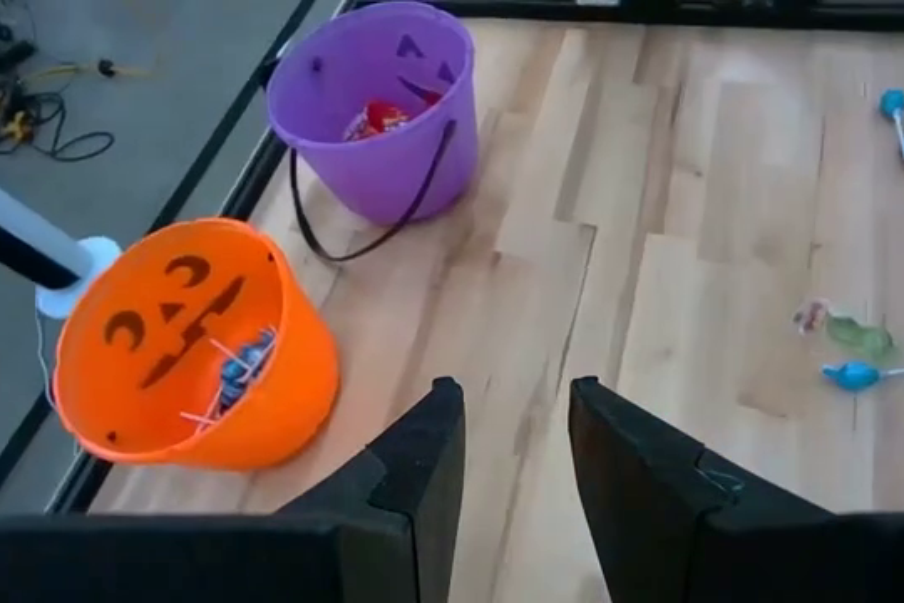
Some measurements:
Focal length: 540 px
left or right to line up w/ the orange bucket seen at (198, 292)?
left
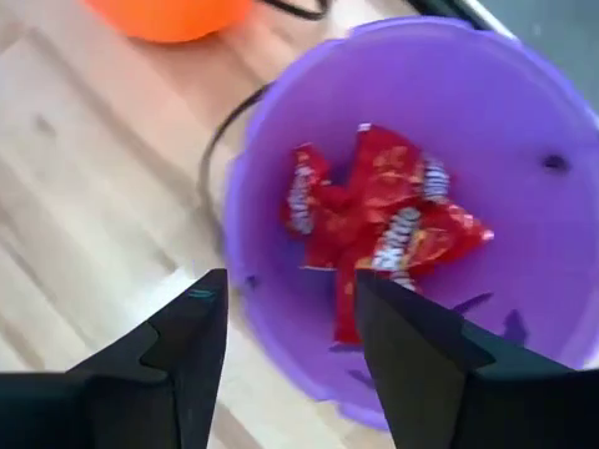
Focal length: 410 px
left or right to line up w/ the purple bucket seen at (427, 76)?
right
